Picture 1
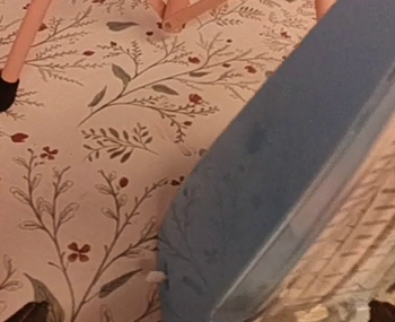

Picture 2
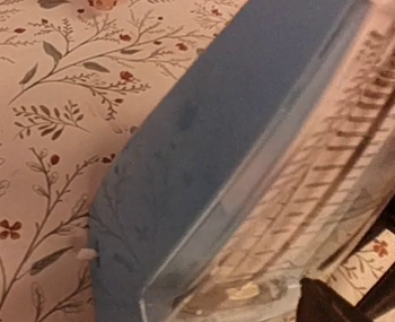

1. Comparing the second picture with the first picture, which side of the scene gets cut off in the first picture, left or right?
Right.
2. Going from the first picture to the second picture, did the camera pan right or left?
Right.
